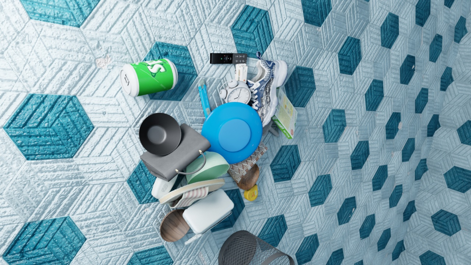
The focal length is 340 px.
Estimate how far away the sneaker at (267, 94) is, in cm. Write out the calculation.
Opposite edges: (283, 60), (262, 126)
Real size parallel to the image plane ≈ 24.8 cm
Size in pixels = √((283 - 262)² + (126 - 60)²) = 69 px
Distance = focal length × real size / size in pixels = 340 × 24.8 / 69 = 122.2 cm
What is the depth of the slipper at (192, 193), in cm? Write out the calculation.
Opposite edges: (162, 204), (223, 178)
Real size parallel to the image plane ≈ 21.6 cm
Size in pixels = √((223 - 162)² + (204 - 178)²) = 66 px
Distance = focal length × real size / size in pixels = 340 × 21.6 / 66 = 111.3 cm
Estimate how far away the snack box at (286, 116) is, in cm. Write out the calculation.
Opposite edges: (277, 88), (291, 138)
Real size parallel to the image plane ≈ 20.5 cm
Size in pixels = √((291 - 277)² + (138 - 88)²) = 52 px
Distance = focal length × real size / size in pixels = 340 × 20.5 / 52 = 134.0 cm
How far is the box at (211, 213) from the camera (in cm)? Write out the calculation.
Opposite edges: (184, 242), (233, 206)
Real size parallel to the image plane ≈ 21.5 cm
Size in pixels = √((233 - 184)² + (242 - 206)²) = 61 px
Distance = focal length × real size / size in pixels = 340 × 21.5 / 61 = 119.8 cm
